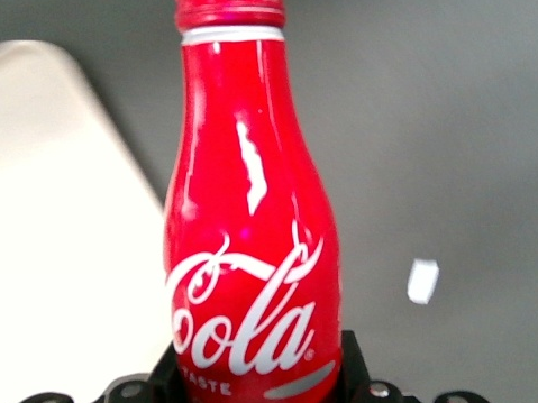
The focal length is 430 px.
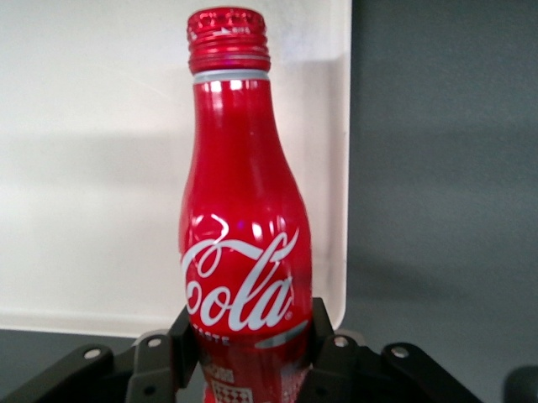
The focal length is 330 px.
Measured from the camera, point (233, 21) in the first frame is 9.8 centimeters away.
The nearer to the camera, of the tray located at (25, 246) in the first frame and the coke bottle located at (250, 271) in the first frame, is the coke bottle.
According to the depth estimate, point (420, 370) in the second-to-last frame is 32.5 centimeters from the camera.
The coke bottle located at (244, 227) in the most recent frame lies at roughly 9.8 centimeters from the camera.
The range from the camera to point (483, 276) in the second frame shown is 19.0 centimeters.
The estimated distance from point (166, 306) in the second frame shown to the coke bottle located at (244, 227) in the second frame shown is 15.3 centimeters.
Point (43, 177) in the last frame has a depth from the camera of 20.9 centimeters.
